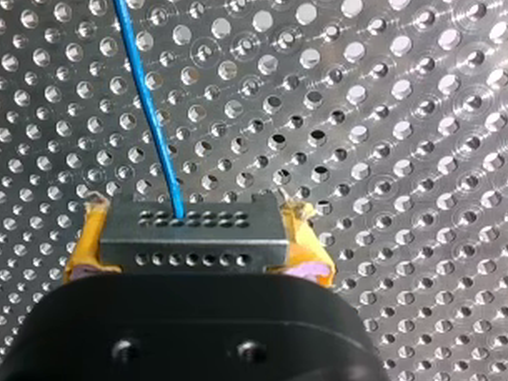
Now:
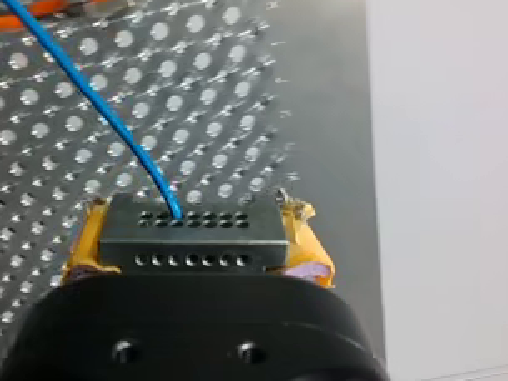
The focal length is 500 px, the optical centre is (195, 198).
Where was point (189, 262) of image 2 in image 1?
moved
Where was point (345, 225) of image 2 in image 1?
out of view
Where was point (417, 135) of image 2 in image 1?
out of view
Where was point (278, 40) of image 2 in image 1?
out of view
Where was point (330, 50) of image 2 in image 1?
out of view
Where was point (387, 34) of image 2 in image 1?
out of view
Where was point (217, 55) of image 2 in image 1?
out of view
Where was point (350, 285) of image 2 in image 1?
out of view
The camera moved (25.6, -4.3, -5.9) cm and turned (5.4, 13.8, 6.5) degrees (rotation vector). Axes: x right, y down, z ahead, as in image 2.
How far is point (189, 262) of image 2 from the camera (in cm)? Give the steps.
Same point in image 1: it moved, so can't triangulate
Depth ~ 11.4 cm
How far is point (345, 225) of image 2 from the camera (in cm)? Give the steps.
Same point in image 1: out of view, so can't triangulate
Depth ~ 35.0 cm
